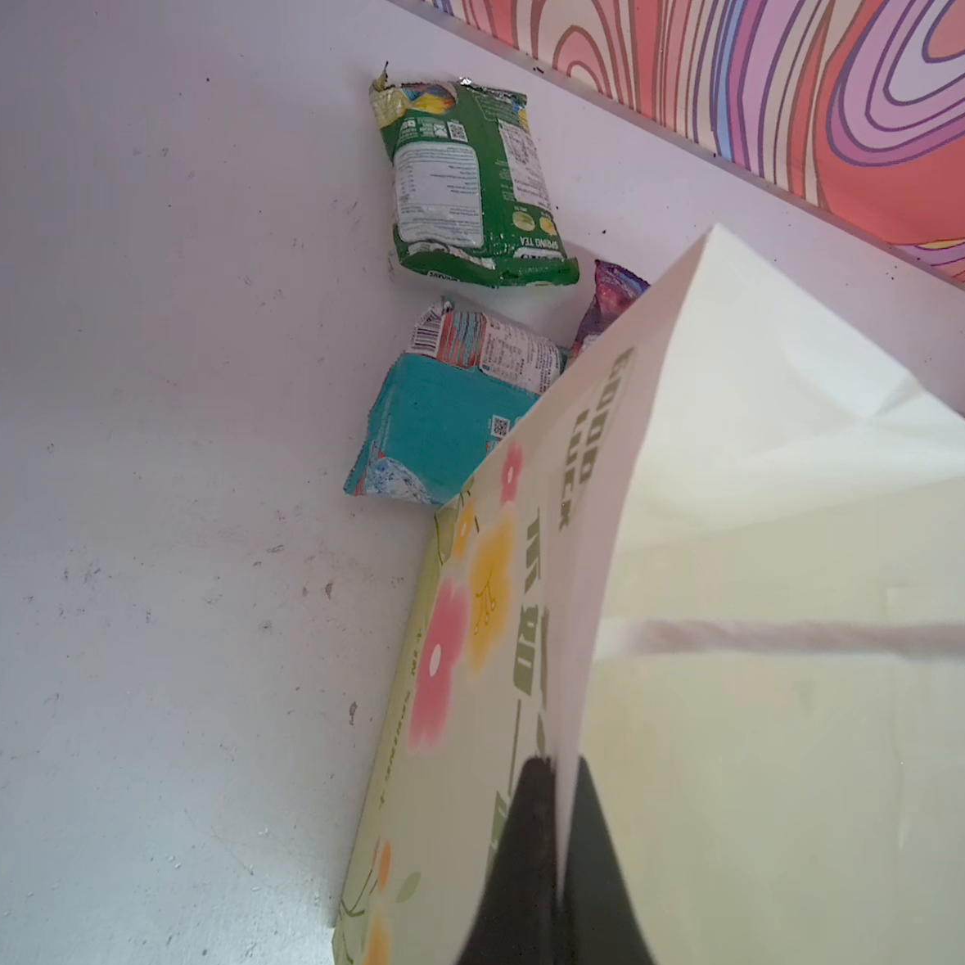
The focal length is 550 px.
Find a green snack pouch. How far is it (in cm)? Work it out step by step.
Pixel: (475, 216)
Edges: (457, 81), (491, 286)
Span in the image = √((491 - 457)² + (286 - 81)²) = 208 px
Actual span ≈ 13.8 cm
Depth = focal length · actual span / span in the image = 550 · 13.8 / 208 = 36.5 cm
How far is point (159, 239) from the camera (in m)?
0.312
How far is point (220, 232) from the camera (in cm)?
32.6
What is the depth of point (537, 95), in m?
0.450
